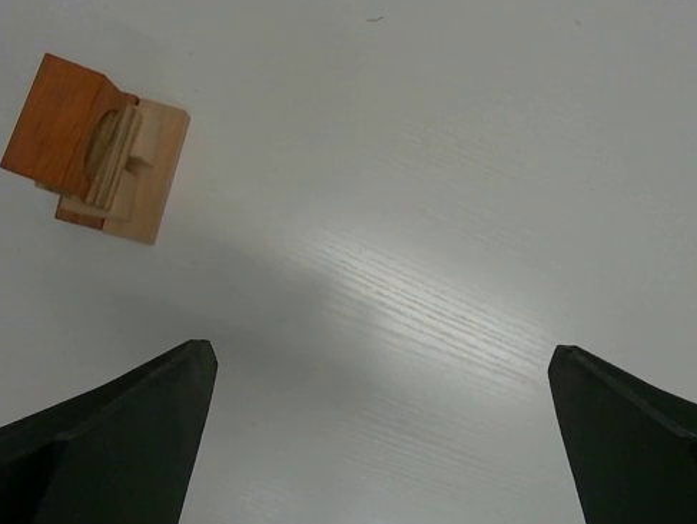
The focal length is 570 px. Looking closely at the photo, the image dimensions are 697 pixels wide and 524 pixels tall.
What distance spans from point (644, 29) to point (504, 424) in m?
0.306

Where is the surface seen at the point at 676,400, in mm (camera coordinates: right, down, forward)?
(60, 25, 98)

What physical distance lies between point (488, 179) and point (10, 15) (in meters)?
0.332

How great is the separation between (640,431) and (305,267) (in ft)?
0.988

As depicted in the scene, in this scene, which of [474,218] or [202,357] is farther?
[474,218]

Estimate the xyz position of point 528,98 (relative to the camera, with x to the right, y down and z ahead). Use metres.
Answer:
(0.129, -0.117, 0.396)

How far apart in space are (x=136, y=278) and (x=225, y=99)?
0.132 meters

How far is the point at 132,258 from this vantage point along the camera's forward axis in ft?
1.237

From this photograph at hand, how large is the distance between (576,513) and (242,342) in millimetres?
263

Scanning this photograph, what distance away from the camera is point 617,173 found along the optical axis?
1.300ft

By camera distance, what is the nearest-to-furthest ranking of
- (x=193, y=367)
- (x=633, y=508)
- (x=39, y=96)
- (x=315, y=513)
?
(x=633, y=508) → (x=193, y=367) → (x=39, y=96) → (x=315, y=513)

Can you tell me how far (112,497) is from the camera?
0.321 ft

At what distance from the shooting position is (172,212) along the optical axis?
1.246 feet

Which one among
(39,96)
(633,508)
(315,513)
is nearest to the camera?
(633,508)

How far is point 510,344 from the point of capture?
38.7cm

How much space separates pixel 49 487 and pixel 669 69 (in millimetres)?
460

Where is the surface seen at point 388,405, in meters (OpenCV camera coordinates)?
(0.028, 0.098, 0.381)

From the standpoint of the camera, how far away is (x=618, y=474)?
4.02 inches

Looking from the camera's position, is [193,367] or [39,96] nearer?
[193,367]

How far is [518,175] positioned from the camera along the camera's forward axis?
15.46 inches

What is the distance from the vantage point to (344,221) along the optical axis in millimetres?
385

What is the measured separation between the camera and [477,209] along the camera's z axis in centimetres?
39.0
